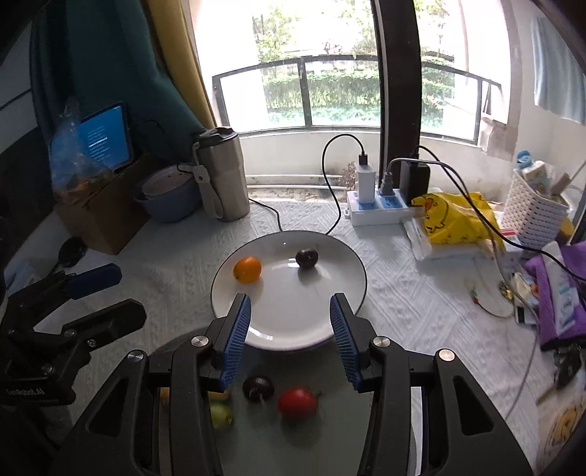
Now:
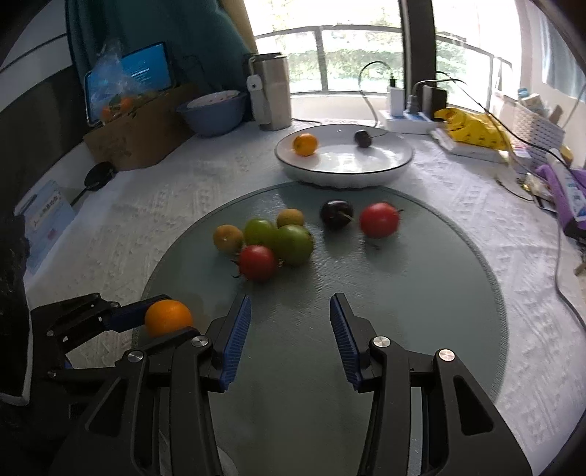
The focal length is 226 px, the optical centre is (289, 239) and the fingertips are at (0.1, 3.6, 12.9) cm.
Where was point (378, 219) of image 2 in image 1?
[294, 406]
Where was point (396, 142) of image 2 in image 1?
[351, 265]
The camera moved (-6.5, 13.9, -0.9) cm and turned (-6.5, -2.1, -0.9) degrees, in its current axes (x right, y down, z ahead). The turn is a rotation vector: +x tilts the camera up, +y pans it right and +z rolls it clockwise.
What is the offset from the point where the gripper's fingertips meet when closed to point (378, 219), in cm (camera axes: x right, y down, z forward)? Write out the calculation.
Same point in image 1: (294, 406)
Lens distortion: too large to triangulate
Depth ≈ 16.9 cm
Right of the camera ≈ 7.1 cm
Down from the camera ≈ -1.6 cm
Offset = (right, down, depth) - fingertips = (7.1, -1.6, 16.9) - (0.1, 3.6, 12.9) = (7.0, -5.2, 4.0) cm
If I closed now, would that point be between the fingertips? no
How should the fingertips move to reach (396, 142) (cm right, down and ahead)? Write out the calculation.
Same point in image 1: (351, 265)
Lens distortion: too large to triangulate
Depth ≈ 26.9 cm
Right of the camera ≈ 15.0 cm
Down from the camera ≈ -13.5 cm
Offset = (right, down, depth) - fingertips = (15.0, -13.5, 26.9) - (0.1, 3.6, 12.9) = (14.9, -17.1, 14.0) cm
If I closed now, would that point be between the fingertips? no
